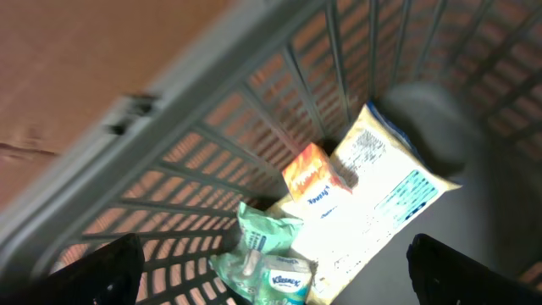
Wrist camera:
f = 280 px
1. After swapping the white printed packet at (372, 203) with the green Kleenex tissue pack at (267, 267), is the white printed packet at (372, 203) on the left or right side of the green Kleenex tissue pack at (267, 267), as seen by the camera?
left
2. Plotting raw top-origin pixel (x, y) centers on a standard y-up chart, which point sits nearer the chart's top, the green Kleenex tissue pack at (267, 267) or the white printed packet at (372, 203)?
the green Kleenex tissue pack
3. Sorting the white printed packet at (372, 203) and the green Kleenex tissue pack at (267, 267) by pixel x in ascending order, which comes first, the green Kleenex tissue pack at (267, 267) or the white printed packet at (372, 203)?
the green Kleenex tissue pack
4. If a loop walks image rows from top to bottom, which of the white printed packet at (372, 203) or the green Kleenex tissue pack at (267, 267) does it hit last?
the green Kleenex tissue pack
